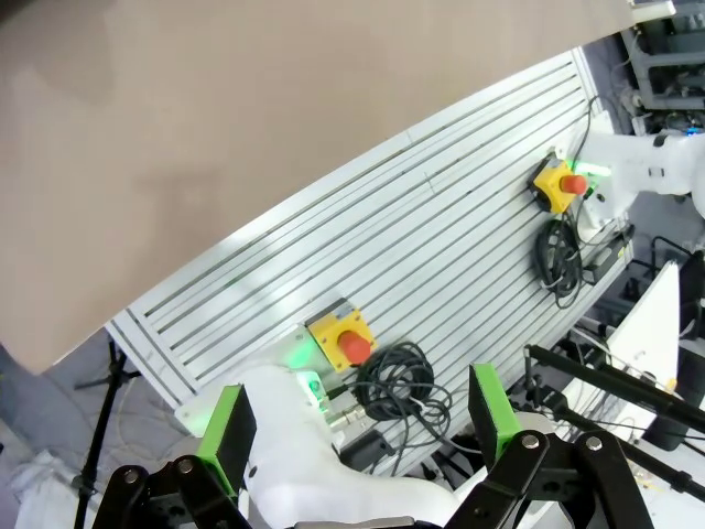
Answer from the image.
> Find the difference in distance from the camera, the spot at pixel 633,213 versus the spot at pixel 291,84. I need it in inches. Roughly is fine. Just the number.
70
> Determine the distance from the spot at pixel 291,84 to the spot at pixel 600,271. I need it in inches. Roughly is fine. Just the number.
31
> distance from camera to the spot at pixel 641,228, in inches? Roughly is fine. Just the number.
88
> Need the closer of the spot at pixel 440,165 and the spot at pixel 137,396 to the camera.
spot at pixel 440,165
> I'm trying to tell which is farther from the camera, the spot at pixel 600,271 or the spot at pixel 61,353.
spot at pixel 600,271
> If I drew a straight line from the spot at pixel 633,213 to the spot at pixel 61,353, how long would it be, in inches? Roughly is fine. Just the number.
112
